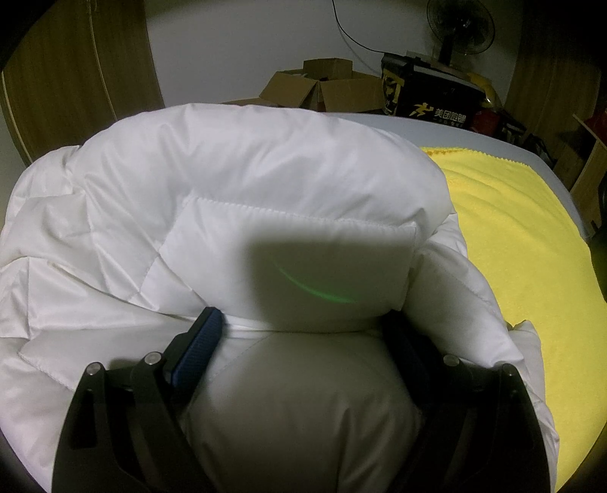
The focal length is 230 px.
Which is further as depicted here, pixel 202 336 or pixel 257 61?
pixel 257 61

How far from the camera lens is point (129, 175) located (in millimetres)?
81

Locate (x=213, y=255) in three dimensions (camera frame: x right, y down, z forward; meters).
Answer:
(-0.036, 0.002, 0.092)

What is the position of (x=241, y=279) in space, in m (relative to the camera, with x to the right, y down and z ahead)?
(-0.025, 0.012, 0.095)

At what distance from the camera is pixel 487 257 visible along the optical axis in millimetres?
138

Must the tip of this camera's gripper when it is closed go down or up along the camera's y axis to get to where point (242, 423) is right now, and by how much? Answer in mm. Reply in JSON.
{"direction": "down", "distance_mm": 19}

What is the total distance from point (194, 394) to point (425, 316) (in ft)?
0.317

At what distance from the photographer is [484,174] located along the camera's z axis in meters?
0.188

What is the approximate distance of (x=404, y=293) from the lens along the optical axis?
0.312 ft

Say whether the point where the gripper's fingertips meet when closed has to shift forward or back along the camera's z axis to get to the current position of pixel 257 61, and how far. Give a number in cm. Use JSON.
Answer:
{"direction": "forward", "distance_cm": 90.8}

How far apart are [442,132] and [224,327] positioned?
0.358 metres

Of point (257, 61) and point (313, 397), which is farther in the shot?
point (257, 61)

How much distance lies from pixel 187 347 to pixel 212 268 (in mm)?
35

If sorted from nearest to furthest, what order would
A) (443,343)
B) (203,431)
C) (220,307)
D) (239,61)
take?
(203,431) → (443,343) → (220,307) → (239,61)

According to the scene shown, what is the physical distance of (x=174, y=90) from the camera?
43.55 inches

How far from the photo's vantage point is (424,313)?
0.086m

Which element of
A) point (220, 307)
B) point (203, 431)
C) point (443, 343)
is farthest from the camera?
point (220, 307)

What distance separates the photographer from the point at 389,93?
1.019 m

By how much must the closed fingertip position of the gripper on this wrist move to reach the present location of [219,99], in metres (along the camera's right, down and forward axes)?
(-0.530, -1.023, 1.098)

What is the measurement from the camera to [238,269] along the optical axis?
0.304ft

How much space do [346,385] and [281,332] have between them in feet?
0.137

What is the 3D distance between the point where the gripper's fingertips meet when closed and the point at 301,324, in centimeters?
2.9

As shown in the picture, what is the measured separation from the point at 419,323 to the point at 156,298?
0.123 metres

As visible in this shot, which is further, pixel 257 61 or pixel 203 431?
pixel 257 61

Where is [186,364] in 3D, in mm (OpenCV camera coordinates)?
(-40, 40, 68)

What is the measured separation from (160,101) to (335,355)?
173.5cm
